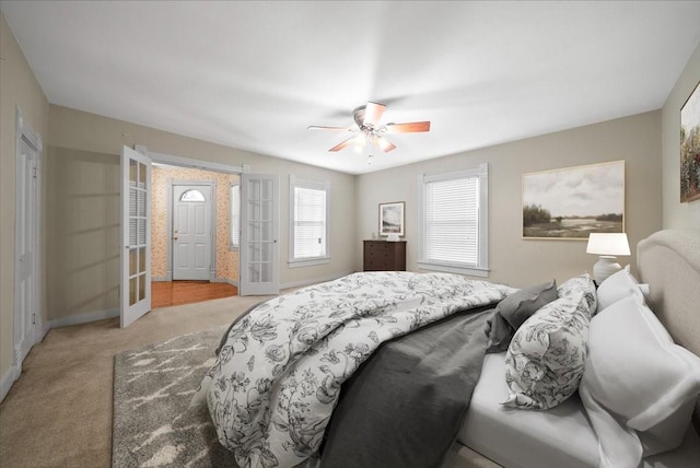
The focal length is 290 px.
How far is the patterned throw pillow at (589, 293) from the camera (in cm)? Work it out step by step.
Edges: (589, 274), (589, 313)
Actual size ≈ 21.3 cm
Size in the image = 313 - 274 = 39 px
Depth = focal length * actual size / size in the image = 290 * 21.3 / 39 = 158.4 cm
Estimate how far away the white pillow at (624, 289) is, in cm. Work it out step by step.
Edges: (597, 303), (648, 286)
Actual size ≈ 28.6 cm
Size in the image = sqrt((648 - 597)^2 + (303 - 286)^2) = 54 px
Depth = focal length * actual size / size in the image = 290 * 28.6 / 54 = 153.6 cm
